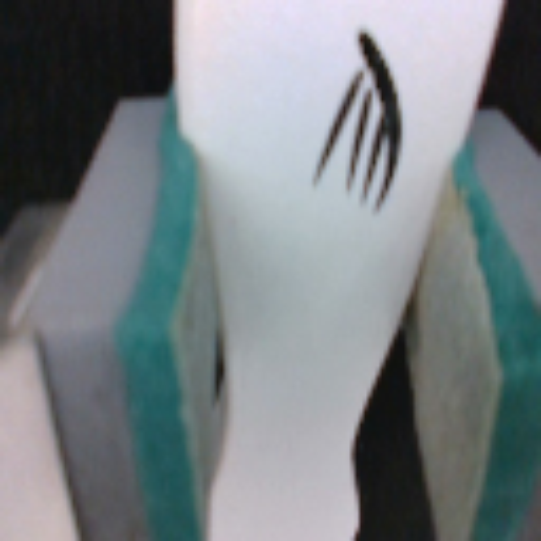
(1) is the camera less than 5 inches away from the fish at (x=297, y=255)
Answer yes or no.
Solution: yes
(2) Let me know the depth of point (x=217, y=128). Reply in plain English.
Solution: Close to 2.5 inches.
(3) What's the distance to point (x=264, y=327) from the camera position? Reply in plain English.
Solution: Looks like 3.0 inches.
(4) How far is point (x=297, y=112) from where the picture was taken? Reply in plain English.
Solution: Its depth is about 2.4 inches.
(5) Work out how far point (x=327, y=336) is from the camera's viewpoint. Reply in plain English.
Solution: Roughly 3.0 inches from the viewpoint.
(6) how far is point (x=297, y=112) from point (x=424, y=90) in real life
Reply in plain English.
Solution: Best guess: 0.6 inches.
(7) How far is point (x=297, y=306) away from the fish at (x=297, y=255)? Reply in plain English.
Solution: Around 0.3 inches, point to point.
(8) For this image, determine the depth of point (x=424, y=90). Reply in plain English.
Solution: The depth is 2.4 inches.
